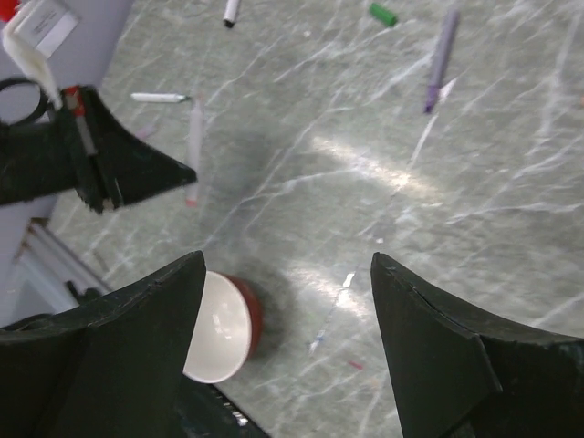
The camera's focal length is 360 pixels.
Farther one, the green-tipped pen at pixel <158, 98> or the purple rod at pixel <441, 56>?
The more distant is the green-tipped pen.

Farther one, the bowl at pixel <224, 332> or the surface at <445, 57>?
The more distant is the bowl at pixel <224, 332>.

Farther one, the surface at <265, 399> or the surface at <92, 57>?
The more distant is the surface at <92, 57>.

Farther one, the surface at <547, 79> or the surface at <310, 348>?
The more distant is the surface at <310, 348>.

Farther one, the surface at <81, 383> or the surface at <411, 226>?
The more distant is the surface at <411, 226>.

